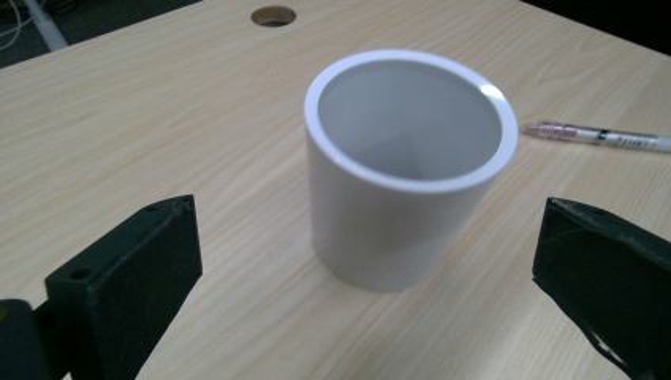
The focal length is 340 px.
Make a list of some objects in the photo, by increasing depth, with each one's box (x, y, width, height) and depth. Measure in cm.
white cup: [304, 51, 213, 240]; 20.0 cm
pen: [522, 120, 149, 32]; 27.0 cm

